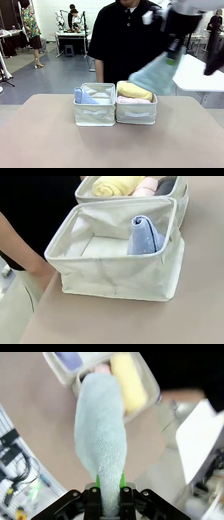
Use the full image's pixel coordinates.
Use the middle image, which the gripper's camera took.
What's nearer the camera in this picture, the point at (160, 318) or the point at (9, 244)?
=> The point at (160, 318).
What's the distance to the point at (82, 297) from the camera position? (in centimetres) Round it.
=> 73 centimeters.
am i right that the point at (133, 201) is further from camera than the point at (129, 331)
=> Yep.
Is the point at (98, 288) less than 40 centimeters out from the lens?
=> Nope.
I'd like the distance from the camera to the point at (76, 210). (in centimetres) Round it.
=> 82 centimeters.
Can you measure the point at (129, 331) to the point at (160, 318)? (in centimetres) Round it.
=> 7 centimeters.
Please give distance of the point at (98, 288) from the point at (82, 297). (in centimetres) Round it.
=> 5 centimeters.
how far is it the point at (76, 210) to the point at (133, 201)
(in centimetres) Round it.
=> 16 centimeters.
